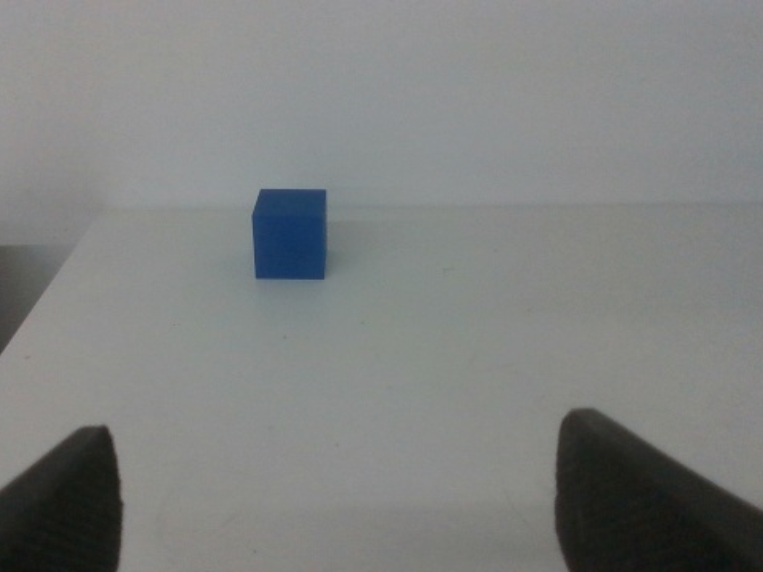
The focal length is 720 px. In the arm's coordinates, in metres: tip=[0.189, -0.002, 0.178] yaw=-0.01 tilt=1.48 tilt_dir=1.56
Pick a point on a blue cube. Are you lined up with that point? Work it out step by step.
Blue cube: pixel (288, 234)
Where the gripper would land if it went straight down: below the picture
Gap right in the picture ~ -0.028 m
Gap up in the picture ~ 0.383 m
Picture right, in the arm's axes = (cos(yaw), sin(yaw)) = (cos(-0.01), sin(-0.01)) = (1.000, -0.010)
Picture up, in the arm's axes = (-sin(yaw), cos(yaw)) = (0.010, 1.000)
Move = gap right * picture right + gap up * picture up = -0.028 * (1.000, -0.010) + 0.383 * (0.010, 1.000) = (-0.024, 0.383) m
New position = tip + move = (0.189, -0.002) + (-0.024, 0.383) = (0.165, 0.381) m
Length of the move = sqrt((-0.024)**2 + 0.383**2) = 0.384 m
Lined up (within 0.02 m)? 0.384 >= 0.02, so no
